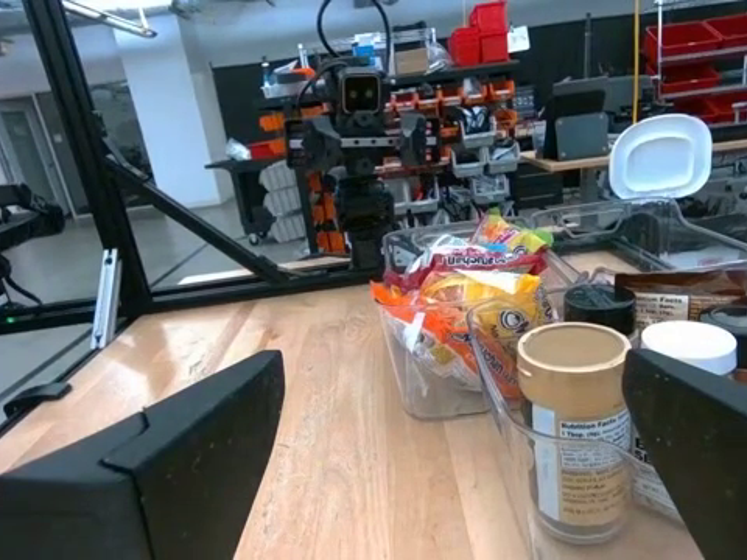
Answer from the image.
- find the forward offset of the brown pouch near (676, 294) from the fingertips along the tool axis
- Approximately 0.203 meters
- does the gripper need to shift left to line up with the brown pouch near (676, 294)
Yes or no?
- No
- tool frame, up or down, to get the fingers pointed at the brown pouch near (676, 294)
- Down
